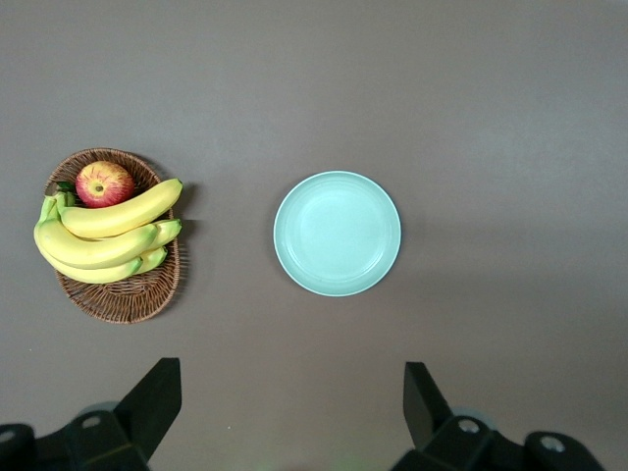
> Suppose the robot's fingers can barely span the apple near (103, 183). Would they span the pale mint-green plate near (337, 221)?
no
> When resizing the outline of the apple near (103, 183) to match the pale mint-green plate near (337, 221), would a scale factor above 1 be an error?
no
